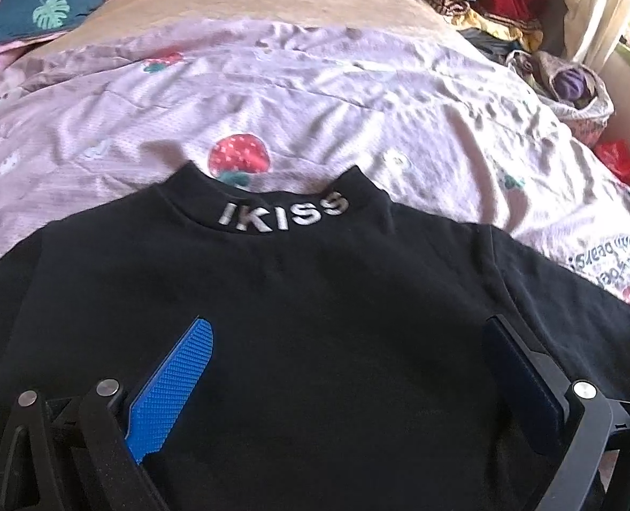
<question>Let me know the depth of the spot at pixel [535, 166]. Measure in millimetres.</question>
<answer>Roughly 337 mm from the viewpoint.</answer>
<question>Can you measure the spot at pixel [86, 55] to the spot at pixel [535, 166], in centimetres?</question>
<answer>Estimated: 63.8 cm.</answer>
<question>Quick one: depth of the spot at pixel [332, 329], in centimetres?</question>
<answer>I'd say 19.0 cm.</answer>
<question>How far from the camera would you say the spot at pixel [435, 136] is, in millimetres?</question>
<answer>Close to 331 mm.</answer>
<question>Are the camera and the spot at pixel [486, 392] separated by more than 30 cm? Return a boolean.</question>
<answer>false</answer>
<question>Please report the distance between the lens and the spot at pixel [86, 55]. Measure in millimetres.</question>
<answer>About 323 mm.</answer>
